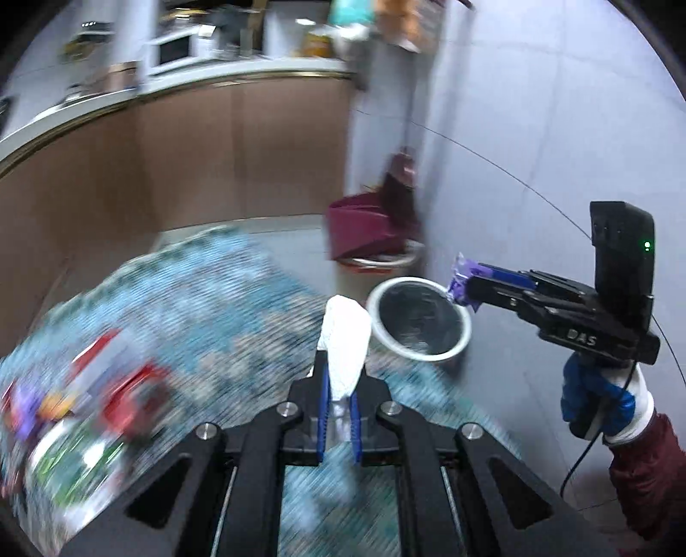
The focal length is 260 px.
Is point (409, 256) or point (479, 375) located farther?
point (409, 256)

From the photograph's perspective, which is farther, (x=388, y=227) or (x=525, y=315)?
(x=388, y=227)

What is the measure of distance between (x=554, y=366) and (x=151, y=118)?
1443 mm

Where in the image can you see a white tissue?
[345, 343]

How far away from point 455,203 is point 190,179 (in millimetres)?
1011

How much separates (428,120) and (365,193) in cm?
32.4

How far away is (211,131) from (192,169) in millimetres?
182

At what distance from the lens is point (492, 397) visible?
1.768 ft

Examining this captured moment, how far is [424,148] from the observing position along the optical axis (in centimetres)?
70.4

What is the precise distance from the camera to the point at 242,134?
854mm

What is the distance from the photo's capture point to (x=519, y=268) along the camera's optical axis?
442 mm

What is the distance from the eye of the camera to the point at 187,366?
0.232 metres

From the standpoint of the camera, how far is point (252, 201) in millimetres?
1075

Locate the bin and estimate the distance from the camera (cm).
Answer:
(418, 319), 71.3 cm

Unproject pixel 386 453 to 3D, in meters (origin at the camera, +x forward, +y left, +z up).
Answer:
(0.063, -0.013, -0.046)

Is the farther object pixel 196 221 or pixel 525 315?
pixel 196 221

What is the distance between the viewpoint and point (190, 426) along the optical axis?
7.41 inches

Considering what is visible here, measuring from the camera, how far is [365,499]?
0.530 feet

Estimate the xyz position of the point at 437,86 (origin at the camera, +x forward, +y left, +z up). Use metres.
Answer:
(0.549, -0.280, 0.579)
